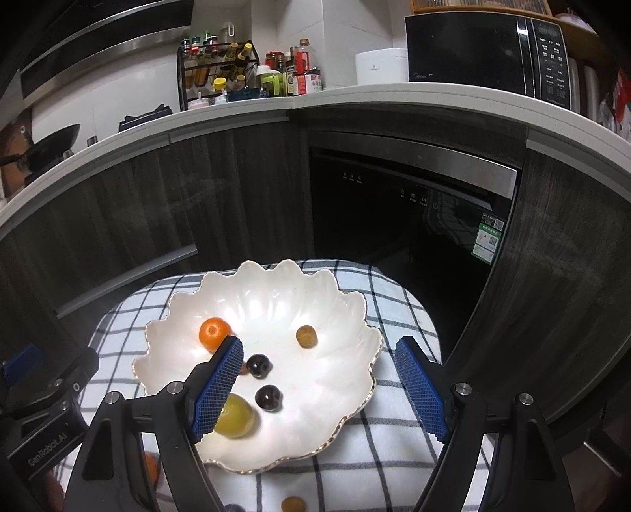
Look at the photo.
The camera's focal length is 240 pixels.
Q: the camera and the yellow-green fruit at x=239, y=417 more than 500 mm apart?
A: Nope.
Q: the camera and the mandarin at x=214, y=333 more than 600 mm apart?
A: Nope.
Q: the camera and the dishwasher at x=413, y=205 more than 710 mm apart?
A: Nope.
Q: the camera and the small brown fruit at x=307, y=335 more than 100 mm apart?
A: Yep.
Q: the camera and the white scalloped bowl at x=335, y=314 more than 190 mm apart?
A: Yep.
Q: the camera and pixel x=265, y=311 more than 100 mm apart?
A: Yep.
